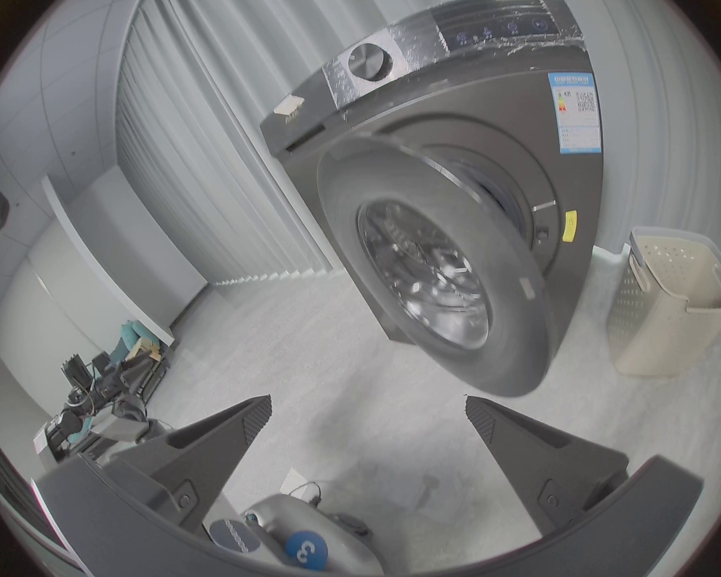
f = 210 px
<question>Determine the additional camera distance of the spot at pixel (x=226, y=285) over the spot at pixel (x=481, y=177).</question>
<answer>2.51 meters</answer>
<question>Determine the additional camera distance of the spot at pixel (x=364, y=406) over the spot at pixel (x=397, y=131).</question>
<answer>0.40 meters</answer>
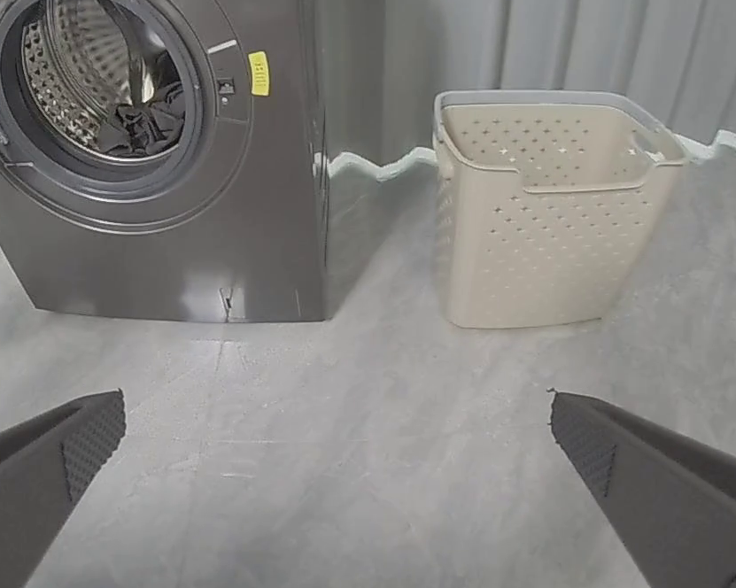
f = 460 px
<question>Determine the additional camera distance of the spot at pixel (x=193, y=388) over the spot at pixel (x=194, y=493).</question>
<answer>0.12 meters</answer>
